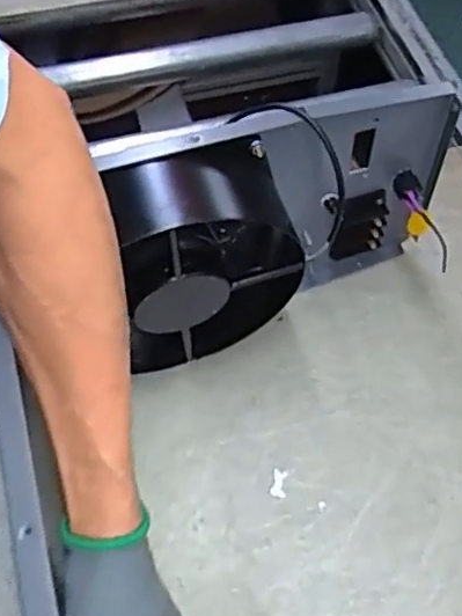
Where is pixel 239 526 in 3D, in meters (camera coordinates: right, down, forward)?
(0.008, 0.183, 0.628)

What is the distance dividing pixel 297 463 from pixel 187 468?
0.321ft

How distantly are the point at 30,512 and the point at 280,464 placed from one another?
0.31 meters

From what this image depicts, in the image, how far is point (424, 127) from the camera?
0.58 meters

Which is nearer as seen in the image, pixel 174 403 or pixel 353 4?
pixel 174 403

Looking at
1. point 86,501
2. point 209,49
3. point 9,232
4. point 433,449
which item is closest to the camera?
point 9,232

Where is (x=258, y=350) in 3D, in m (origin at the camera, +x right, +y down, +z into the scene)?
(0.028, 0.040, 0.700)

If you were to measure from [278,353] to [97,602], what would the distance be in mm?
315

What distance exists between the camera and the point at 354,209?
64.3cm

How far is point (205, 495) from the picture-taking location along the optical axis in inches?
25.10

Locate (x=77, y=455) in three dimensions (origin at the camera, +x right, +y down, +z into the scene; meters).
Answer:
(-0.087, 0.083, 0.425)

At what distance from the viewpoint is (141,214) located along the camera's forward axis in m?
0.51

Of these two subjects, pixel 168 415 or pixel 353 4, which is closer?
pixel 168 415

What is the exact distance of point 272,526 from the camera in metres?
0.63

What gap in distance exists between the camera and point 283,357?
696 mm

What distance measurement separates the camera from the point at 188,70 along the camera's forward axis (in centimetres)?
95.7

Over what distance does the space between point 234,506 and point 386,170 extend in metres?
0.33

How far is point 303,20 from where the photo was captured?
0.98 meters

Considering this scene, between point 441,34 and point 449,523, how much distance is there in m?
0.66

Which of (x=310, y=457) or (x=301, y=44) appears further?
(x=301, y=44)

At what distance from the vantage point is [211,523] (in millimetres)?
627

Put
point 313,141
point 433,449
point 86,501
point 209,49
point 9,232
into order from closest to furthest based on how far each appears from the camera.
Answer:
point 9,232 < point 86,501 < point 313,141 < point 433,449 < point 209,49

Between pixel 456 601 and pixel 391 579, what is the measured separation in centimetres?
5.4
